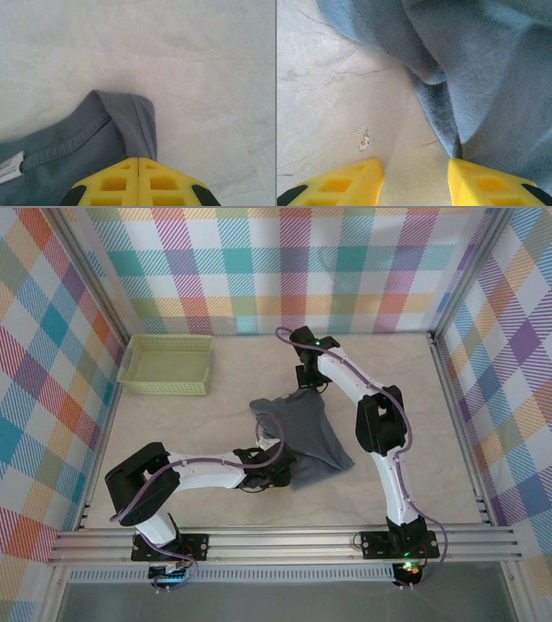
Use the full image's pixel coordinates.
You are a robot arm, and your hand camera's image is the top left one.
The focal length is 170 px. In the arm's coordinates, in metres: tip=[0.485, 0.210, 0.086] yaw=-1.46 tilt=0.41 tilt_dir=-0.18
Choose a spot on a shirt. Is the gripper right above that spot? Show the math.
Shirt: pixel (86, 146)
Spot straight below the gripper: (131, 146)
Gap right in the picture ~ -0.038 m
Gap up in the picture ~ -0.003 m
Picture right, in the arm's axes = (cos(yaw), sin(yaw)) = (cos(-1.46), sin(-1.46)) = (0.111, -0.994)
Picture up, in the arm's axes = (-sin(yaw), cos(yaw)) = (0.994, 0.111)
Move = gap right * picture right + gap up * picture up = -0.038 * (0.111, -0.994) + (-0.003) * (0.994, 0.111) = (-0.007, 0.037) m
Goal = tip + move = (0.485, 0.210) + (-0.007, 0.037) = (0.478, 0.247) m
Length of the move = sqrt((-0.007)**2 + 0.037**2) = 0.038 m
Lined up (within 0.02 m)? 0.038 >= 0.02, so no
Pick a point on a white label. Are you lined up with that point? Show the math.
White label: pixel (9, 165)
Spot straight below the gripper: (131, 146)
Gap right in the picture ~ -0.096 m
Gap up in the picture ~ -0.014 m
Picture right, in the arm's axes = (cos(yaw), sin(yaw)) = (cos(-1.46), sin(-1.46)) = (0.111, -0.994)
Picture up, in the arm's axes = (-sin(yaw), cos(yaw)) = (0.994, 0.111)
Move = gap right * picture right + gap up * picture up = -0.096 * (0.111, -0.994) + (-0.014) * (0.994, 0.111) = (-0.025, 0.094) m
Goal = tip + move = (0.485, 0.210) + (-0.025, 0.094) = (0.460, 0.304) m
Length of the move = sqrt((-0.025)**2 + 0.094**2) = 0.097 m
Lined up (within 0.02 m)? 0.097 >= 0.02, so no
